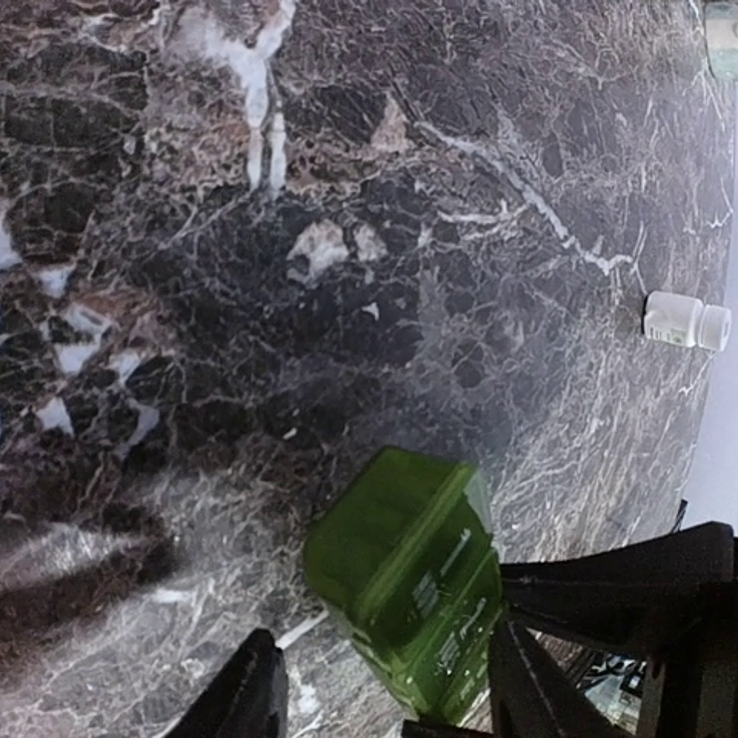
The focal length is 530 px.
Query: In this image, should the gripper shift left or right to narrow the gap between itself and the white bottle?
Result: right
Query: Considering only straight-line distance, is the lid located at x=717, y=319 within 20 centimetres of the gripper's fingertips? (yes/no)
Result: no
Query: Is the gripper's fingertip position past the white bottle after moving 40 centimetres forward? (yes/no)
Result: yes
